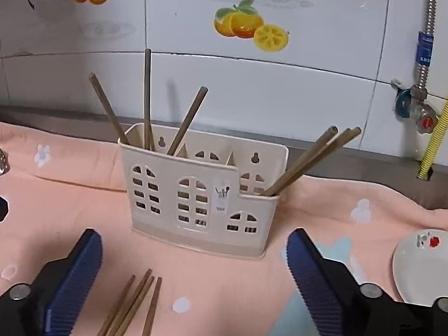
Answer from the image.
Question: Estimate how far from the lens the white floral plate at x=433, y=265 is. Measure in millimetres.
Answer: 307 millimetres or so.

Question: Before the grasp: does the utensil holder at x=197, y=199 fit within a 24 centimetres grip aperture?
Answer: Yep

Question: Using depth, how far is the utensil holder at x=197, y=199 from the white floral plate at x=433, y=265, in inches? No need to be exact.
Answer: I get 15 inches.

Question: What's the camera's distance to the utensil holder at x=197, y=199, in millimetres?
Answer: Roughly 337 millimetres from the viewpoint.

